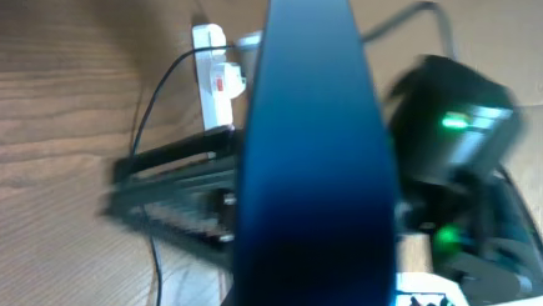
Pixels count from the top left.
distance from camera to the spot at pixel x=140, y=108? 0.465 m
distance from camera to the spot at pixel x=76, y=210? 0.375 m
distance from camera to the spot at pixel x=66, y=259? 0.363 m
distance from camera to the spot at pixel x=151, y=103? 0.486 m
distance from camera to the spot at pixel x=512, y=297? 0.248 m
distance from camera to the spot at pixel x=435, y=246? 0.261 m
